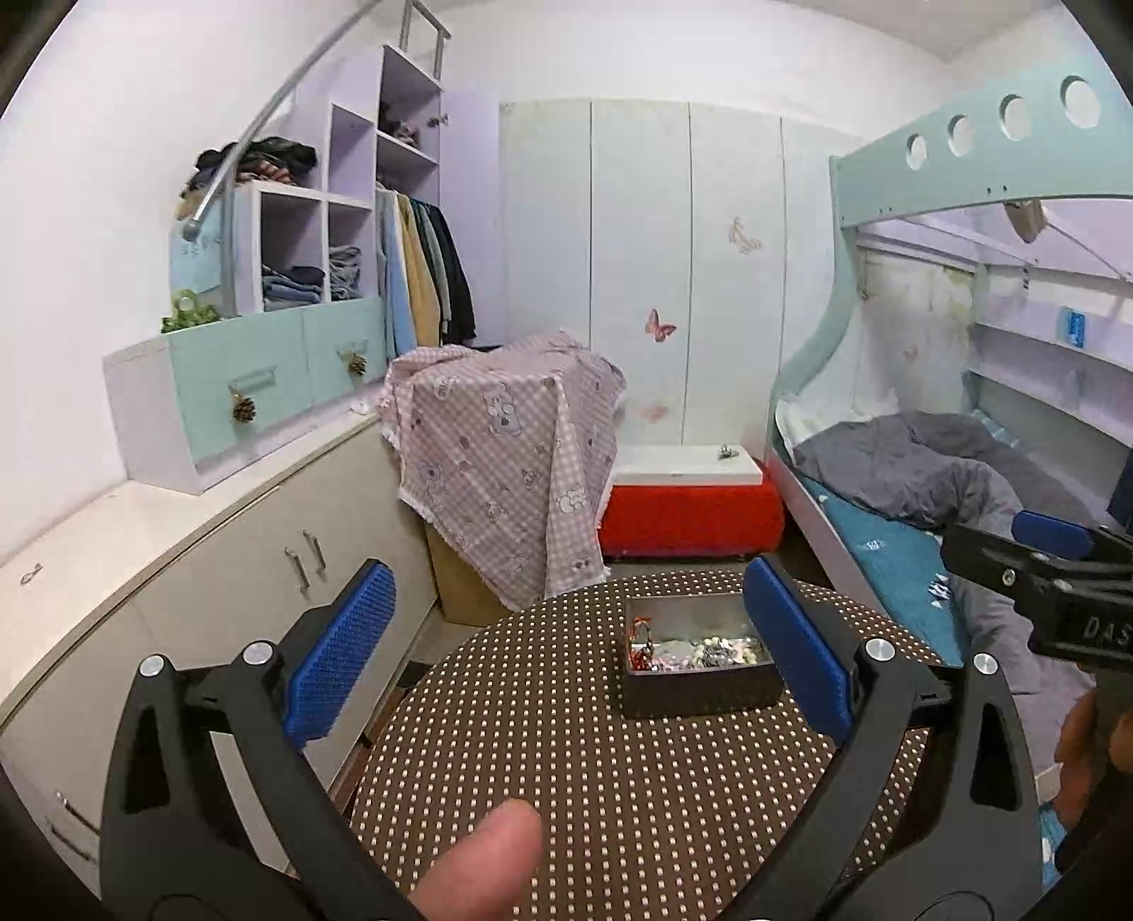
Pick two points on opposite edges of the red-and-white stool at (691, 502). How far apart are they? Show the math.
Actual size ~ 43.3 cm
Opposite edges: (691, 445), (691, 556)
Size in the image = 556 - 445 = 111 px
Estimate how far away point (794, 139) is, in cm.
130.3
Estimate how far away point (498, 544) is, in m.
1.151
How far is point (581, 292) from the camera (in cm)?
163.6
